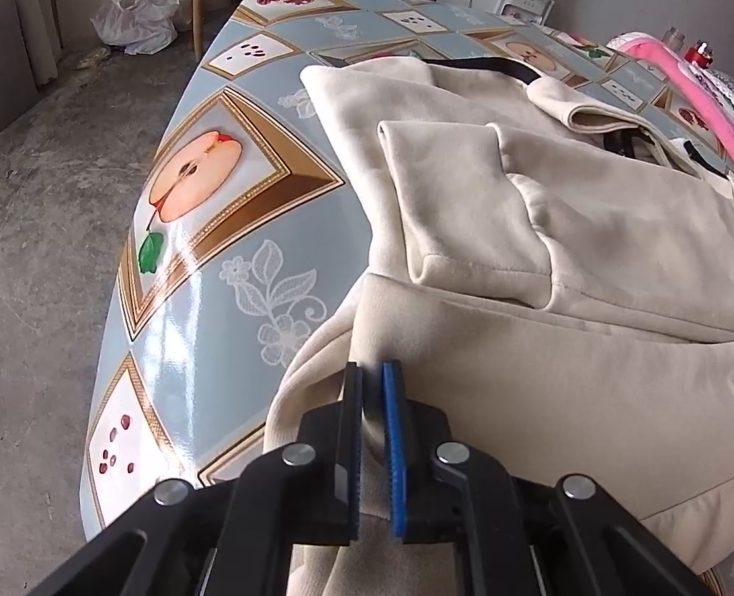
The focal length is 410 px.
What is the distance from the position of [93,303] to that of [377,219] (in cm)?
64.2

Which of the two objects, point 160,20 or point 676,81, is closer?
point 676,81

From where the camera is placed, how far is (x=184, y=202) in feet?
0.63

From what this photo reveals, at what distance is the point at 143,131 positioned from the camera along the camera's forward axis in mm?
824

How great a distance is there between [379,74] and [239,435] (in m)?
0.23

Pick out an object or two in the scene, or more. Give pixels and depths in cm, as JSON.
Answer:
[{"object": "beige garment", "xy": [595, 256], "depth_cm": 18.6}]

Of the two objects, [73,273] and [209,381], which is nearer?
[209,381]

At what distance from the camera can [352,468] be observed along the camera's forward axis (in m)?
0.08

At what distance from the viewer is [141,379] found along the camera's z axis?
14.7 cm

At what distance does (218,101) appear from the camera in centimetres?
23.6

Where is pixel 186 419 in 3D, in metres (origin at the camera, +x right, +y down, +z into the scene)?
(-0.066, 0.045, 0.134)

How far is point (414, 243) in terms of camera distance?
0.520 feet

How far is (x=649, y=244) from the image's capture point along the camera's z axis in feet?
0.69

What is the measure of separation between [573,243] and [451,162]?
7.4 cm

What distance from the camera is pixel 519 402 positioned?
0.14 meters

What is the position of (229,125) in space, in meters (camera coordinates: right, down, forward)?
(-0.083, -0.103, 0.219)

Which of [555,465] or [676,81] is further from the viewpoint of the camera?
[676,81]

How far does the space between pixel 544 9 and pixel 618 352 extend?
1.84 m
